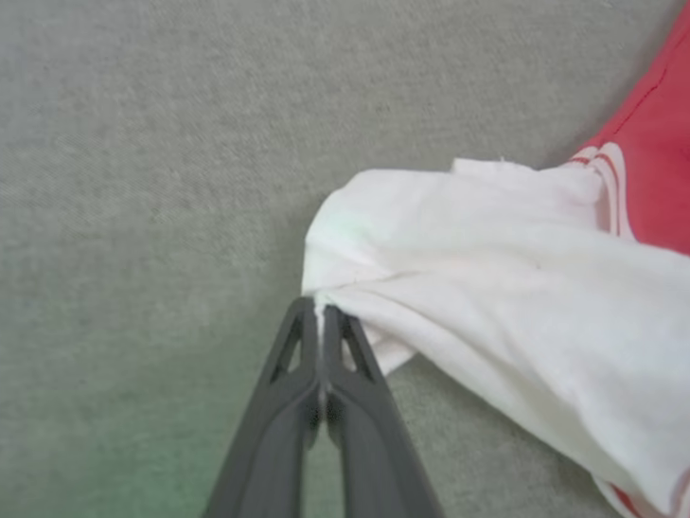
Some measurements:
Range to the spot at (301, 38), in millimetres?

166 mm.

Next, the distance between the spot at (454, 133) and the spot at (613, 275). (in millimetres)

Roughly 66 mm.

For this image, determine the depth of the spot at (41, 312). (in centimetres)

12.6 cm or so.

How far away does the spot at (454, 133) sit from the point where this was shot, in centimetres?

15.6 cm, roughly.

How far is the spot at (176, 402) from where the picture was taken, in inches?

I'd estimate 4.8 in.

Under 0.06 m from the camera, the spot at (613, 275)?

No

